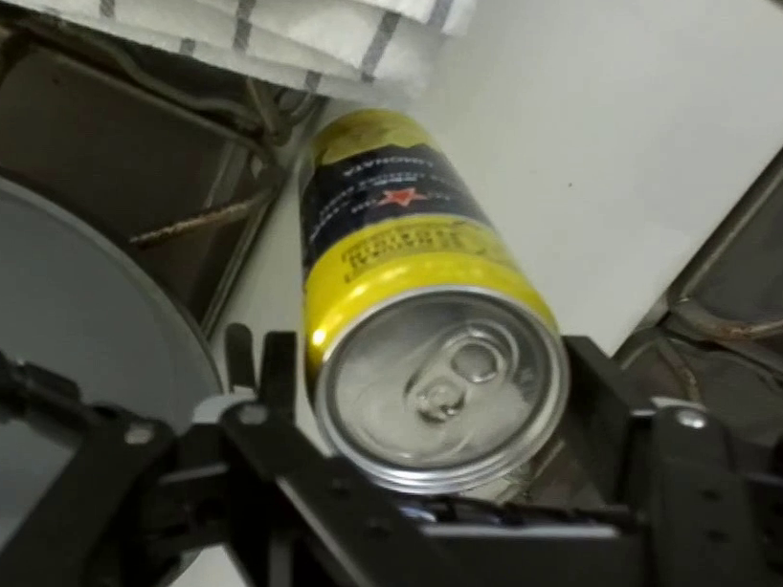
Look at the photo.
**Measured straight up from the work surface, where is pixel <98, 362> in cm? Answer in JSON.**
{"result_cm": 3.5}

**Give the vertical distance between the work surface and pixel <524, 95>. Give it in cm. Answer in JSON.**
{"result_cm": 0.0}

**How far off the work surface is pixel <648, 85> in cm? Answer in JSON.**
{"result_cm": 0.0}

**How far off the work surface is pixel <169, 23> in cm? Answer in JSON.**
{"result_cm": 5.6}

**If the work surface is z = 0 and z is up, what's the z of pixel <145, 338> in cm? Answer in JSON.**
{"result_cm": 3.8}

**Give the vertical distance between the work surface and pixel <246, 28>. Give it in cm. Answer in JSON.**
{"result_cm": 5.5}

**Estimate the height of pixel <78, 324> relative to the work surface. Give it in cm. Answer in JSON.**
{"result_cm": 3.5}

